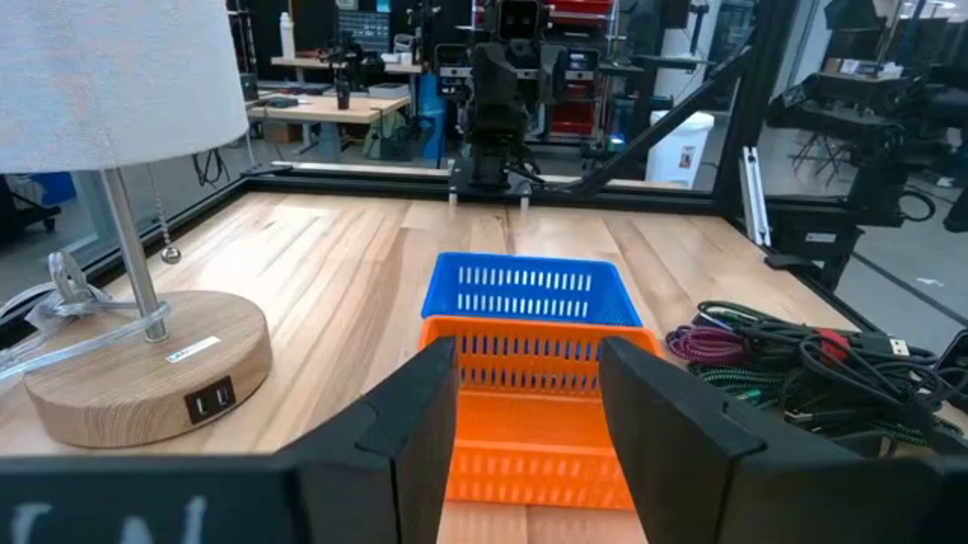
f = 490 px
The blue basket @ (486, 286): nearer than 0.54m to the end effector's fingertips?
Yes

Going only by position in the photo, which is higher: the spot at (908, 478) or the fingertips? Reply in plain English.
The fingertips are higher in the photo.

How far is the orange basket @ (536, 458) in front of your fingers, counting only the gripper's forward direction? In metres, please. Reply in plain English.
The orange basket @ (536, 458) is 0.098m ahead.

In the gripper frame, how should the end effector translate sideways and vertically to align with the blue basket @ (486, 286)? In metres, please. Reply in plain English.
You'd move 0.013m to the left and 0.102m down.

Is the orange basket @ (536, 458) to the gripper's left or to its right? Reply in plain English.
Right.

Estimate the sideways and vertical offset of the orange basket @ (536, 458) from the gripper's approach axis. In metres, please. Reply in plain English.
Go 0.013m to the right and 0.110m down.

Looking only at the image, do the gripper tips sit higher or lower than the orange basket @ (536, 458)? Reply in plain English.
The gripper tips are higher in the image.

